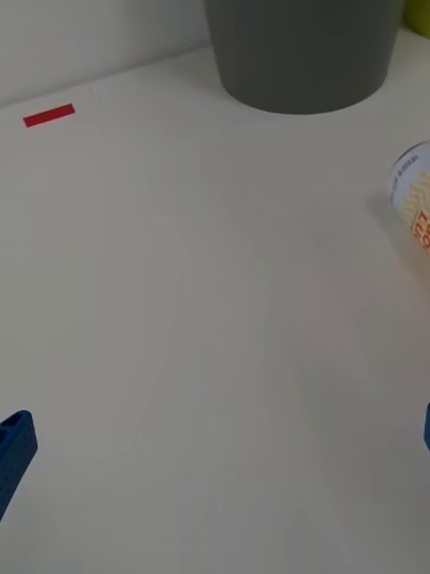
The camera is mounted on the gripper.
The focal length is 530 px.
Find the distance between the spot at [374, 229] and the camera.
Around 13.6 inches.
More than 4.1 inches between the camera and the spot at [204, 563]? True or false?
True.
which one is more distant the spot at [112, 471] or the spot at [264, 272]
The spot at [264, 272].
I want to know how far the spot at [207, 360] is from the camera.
Around 11.5 inches.
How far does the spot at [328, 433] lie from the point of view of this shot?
Around 10.2 inches.
